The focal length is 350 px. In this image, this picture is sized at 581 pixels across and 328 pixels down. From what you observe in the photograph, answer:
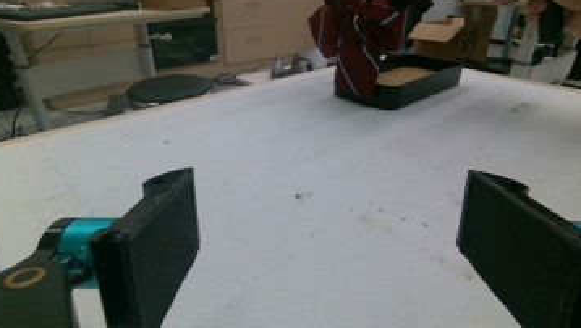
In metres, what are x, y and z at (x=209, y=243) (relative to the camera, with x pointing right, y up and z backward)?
(-0.048, -0.047, -0.210)

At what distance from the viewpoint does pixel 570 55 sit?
2208 millimetres

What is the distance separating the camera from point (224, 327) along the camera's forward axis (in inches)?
6.25

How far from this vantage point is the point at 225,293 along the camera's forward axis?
0.176 metres

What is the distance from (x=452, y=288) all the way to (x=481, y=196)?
108 millimetres

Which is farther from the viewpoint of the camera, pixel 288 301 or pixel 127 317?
pixel 288 301

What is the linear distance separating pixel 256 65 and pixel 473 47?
1.658 meters

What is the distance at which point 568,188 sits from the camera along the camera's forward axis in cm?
26.9

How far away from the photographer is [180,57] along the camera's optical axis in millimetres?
2624

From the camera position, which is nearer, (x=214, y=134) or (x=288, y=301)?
(x=288, y=301)

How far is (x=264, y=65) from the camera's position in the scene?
306.6 centimetres

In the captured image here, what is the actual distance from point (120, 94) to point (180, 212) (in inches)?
93.66

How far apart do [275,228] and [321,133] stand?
15.7 centimetres

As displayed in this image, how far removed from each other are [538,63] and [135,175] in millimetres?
2343

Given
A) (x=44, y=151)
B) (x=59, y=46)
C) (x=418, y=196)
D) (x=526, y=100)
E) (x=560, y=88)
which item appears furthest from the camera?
(x=59, y=46)

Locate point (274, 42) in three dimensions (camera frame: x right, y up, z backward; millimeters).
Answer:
(-138, 1042, -3046)

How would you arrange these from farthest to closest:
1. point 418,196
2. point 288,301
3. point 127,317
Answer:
1. point 418,196
2. point 288,301
3. point 127,317

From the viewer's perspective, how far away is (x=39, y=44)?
175.6cm

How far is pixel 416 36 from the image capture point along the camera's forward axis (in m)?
2.098

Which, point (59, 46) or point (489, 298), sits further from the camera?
point (59, 46)

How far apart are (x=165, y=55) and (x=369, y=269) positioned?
8.778 ft

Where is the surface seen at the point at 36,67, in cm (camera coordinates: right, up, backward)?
(-105.4, 40.3, -146.9)

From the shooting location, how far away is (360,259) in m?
0.198
